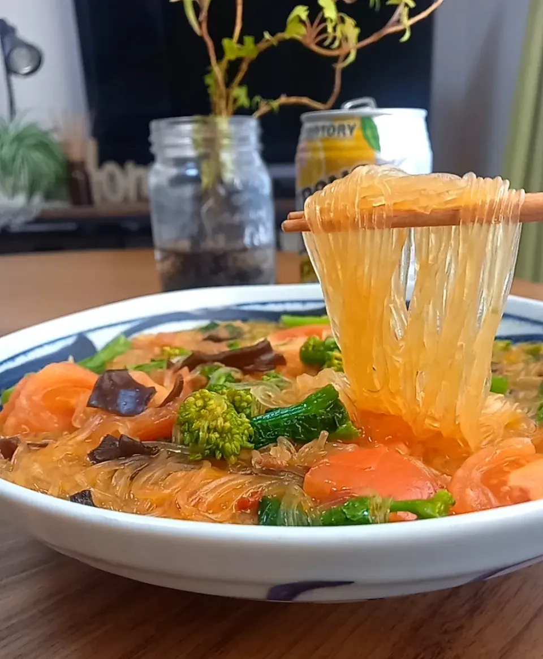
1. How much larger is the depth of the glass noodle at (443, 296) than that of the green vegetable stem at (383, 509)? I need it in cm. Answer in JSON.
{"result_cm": 6}
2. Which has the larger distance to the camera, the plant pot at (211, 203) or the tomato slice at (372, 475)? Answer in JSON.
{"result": "plant pot"}
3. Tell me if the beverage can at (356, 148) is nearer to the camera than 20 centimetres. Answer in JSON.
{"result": false}
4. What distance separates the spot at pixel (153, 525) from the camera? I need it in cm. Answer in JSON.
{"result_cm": 29}
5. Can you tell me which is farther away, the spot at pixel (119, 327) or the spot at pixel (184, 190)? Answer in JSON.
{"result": "spot at pixel (184, 190)"}
